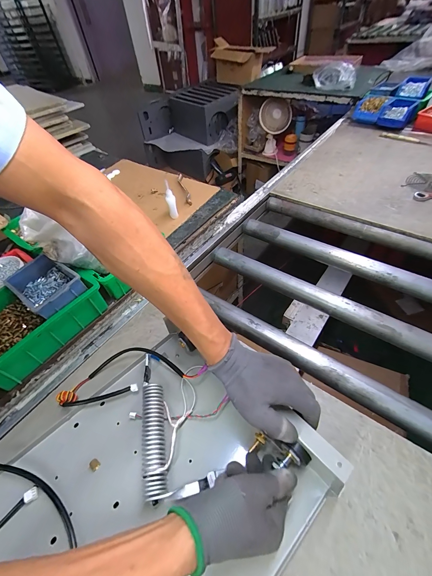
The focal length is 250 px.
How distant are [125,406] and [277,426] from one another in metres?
0.254

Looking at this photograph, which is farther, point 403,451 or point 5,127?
point 403,451

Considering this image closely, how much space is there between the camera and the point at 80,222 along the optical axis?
0.843 ft

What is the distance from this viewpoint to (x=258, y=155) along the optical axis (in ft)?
5.957

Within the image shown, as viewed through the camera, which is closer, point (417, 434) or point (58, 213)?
point (58, 213)

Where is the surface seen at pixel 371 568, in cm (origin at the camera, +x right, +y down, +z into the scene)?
(17.5, 31.6, 28.6)

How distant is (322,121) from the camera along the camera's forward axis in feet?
5.931

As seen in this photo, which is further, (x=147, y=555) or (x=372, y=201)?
(x=372, y=201)

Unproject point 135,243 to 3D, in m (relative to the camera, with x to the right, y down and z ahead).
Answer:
(-0.085, -0.047, 0.266)

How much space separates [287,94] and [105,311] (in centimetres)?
158.2

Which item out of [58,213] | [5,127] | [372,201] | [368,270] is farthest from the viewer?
[372,201]

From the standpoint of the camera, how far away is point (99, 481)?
351mm

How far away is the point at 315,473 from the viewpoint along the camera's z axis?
327 millimetres

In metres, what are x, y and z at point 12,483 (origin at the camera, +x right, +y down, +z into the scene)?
(-0.283, 0.273, 0.354)

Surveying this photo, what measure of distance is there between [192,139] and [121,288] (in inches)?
72.97

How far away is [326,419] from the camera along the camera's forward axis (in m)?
0.386

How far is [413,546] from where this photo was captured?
0.292 metres

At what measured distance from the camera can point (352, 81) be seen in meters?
1.298

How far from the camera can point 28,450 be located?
378 millimetres

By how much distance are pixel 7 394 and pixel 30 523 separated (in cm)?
20.9

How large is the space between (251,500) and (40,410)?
14.93 inches

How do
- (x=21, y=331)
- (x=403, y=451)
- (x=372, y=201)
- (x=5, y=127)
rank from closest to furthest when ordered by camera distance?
1. (x=5, y=127)
2. (x=403, y=451)
3. (x=21, y=331)
4. (x=372, y=201)

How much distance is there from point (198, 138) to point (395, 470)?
7.150 feet
